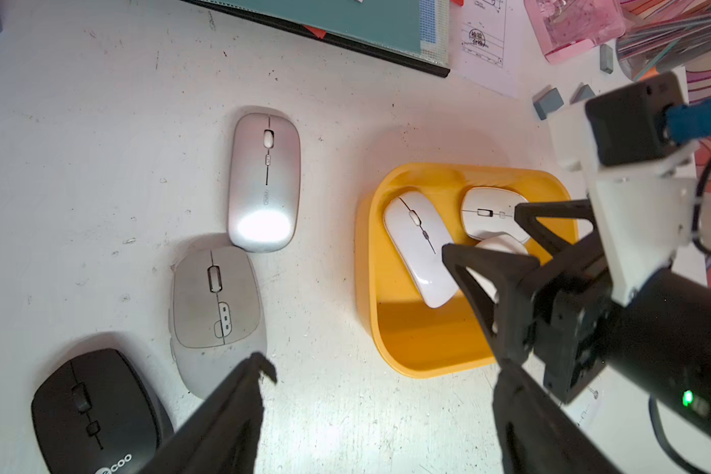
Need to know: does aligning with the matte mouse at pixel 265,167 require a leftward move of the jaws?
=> yes
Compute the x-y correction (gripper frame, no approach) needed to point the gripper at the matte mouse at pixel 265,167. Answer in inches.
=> left: 3.6, down: 1.0
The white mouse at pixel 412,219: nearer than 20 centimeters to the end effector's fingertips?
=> no
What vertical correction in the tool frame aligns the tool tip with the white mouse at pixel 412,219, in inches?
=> down: 3.4
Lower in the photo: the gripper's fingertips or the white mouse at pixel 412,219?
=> the gripper's fingertips
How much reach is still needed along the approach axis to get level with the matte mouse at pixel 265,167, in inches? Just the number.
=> 7.8
